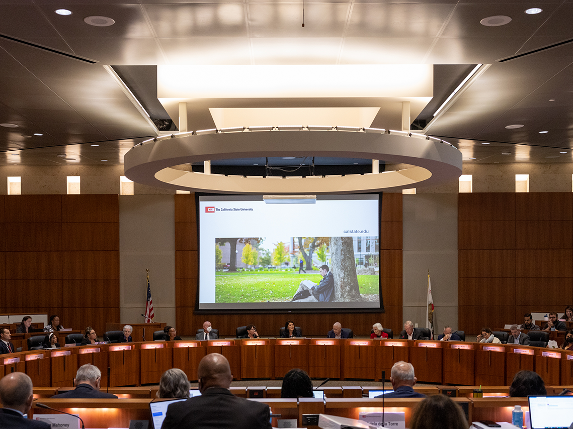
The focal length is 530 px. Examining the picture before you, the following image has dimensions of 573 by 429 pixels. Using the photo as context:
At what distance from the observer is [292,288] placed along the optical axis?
558 inches

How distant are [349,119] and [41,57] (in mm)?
4558

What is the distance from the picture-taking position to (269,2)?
16.1ft

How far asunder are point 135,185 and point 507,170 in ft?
33.7

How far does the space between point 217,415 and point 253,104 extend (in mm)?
6226

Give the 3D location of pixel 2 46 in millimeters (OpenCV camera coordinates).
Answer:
(-3109, -1835, 5826)

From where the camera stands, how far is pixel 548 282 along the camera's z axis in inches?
567

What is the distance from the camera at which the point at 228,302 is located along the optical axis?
14.1 meters

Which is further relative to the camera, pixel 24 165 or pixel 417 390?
pixel 24 165

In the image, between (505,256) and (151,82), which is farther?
(505,256)

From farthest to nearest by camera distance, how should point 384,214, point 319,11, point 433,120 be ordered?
point 384,214
point 433,120
point 319,11

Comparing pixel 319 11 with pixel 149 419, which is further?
pixel 319 11

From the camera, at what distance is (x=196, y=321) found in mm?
14150

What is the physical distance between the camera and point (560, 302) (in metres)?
14.3

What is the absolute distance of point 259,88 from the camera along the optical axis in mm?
7606

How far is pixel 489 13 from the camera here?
5.11 metres

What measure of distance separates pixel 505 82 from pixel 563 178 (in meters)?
8.72

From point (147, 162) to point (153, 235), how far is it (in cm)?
765

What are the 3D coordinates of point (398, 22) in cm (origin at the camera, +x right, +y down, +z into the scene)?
(113, -195, 538)

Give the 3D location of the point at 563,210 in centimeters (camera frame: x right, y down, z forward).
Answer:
(754, -10, 1450)

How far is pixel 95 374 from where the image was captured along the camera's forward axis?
14.8ft

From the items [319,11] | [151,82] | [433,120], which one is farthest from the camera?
[433,120]

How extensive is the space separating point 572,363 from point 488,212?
7.24 m
